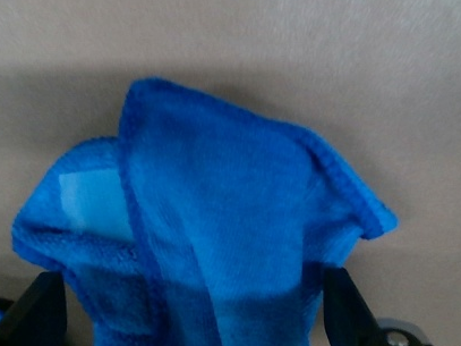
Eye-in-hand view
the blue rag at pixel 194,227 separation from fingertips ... 4 centimetres
